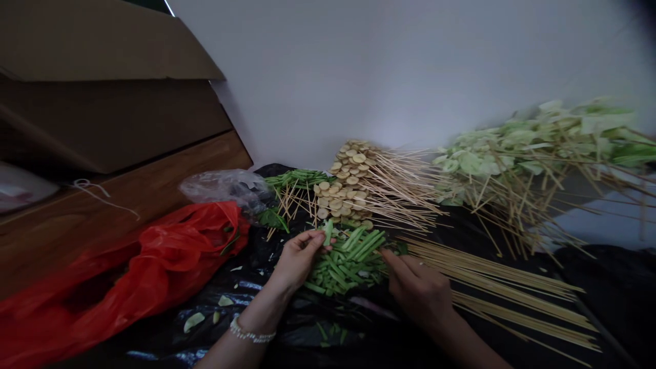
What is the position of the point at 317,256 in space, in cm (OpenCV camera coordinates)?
(-3.4, 19.0, 33.1)

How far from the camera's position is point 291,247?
27.8 centimetres

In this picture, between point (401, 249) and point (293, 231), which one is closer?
point (401, 249)

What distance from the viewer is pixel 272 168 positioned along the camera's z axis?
2.085 feet

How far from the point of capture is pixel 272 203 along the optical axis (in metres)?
0.493

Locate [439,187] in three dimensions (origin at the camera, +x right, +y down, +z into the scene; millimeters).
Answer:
(326, 2, 493)

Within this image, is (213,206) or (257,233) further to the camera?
(257,233)

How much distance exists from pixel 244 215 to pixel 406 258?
42.2 cm

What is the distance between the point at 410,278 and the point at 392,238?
18.9cm

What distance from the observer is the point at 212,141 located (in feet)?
1.651

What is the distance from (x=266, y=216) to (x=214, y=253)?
0.478 ft

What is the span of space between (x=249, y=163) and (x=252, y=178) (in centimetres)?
31.1

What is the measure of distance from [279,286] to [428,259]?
0.306 m

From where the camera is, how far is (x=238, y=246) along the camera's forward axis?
34.9 centimetres

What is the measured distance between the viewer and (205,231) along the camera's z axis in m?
0.342

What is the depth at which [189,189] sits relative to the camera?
0.401m

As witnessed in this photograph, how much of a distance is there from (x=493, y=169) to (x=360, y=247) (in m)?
0.389

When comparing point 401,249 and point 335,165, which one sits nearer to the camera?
point 401,249

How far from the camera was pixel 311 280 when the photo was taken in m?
0.301

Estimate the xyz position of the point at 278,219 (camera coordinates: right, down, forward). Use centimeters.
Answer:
(-13.9, 11.0, 40.6)

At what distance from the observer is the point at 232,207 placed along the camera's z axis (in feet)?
1.209
